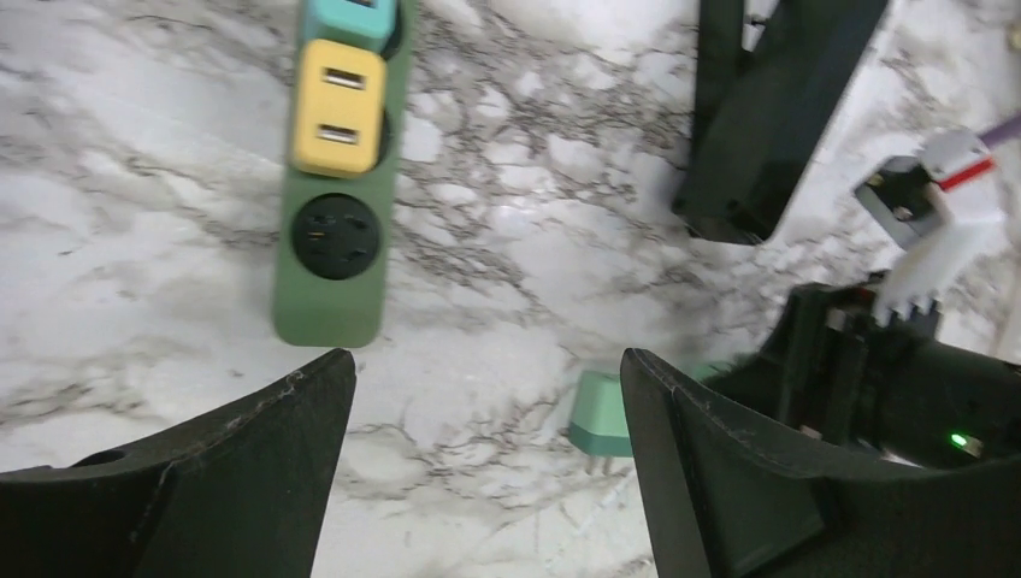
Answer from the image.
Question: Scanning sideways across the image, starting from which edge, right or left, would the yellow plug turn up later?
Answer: right

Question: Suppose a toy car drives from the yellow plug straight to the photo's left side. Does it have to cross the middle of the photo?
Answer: no

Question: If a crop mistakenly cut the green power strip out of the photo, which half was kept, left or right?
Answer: right

